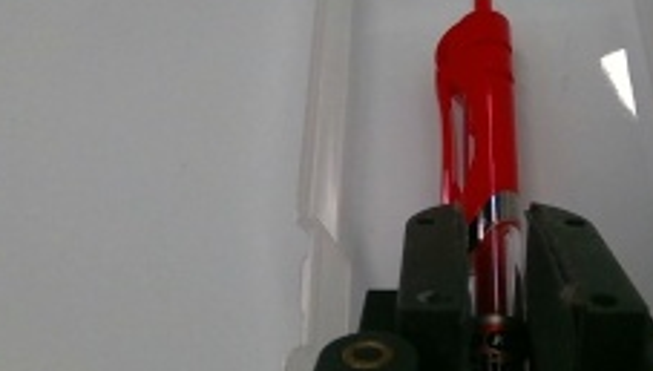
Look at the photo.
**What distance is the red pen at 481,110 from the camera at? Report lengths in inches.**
3.9 inches.

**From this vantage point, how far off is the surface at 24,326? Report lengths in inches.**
5.3 inches.

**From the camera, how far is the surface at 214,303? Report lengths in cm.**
12.5 centimetres.

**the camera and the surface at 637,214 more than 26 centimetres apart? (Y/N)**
N.

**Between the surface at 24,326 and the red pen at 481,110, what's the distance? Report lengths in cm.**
10.0 centimetres.

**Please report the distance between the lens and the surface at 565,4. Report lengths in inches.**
5.4 inches.

